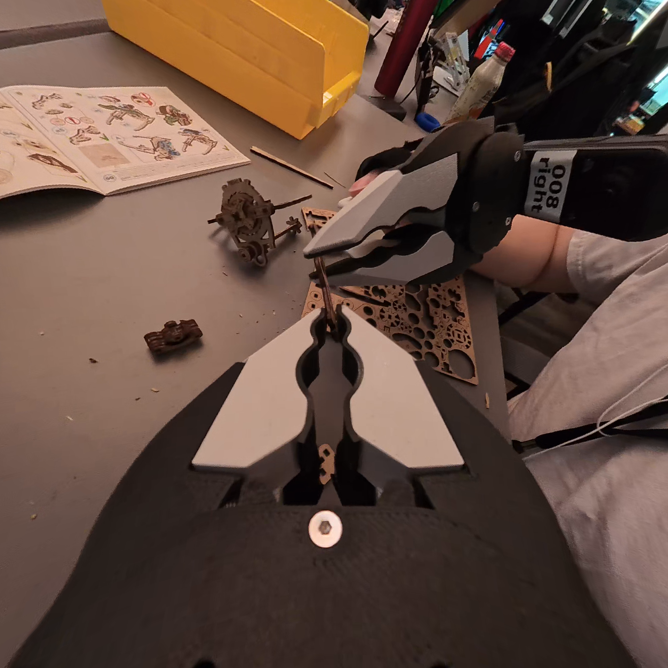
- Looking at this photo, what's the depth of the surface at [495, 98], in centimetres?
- Around 131.9 cm
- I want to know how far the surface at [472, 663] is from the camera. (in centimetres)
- Around 3.7 cm
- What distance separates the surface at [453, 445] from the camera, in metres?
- Around 0.068 m
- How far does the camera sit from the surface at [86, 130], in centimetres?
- Around 24.9 cm
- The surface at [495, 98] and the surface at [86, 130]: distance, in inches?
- Around 67.8 in
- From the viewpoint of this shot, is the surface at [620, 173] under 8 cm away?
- No
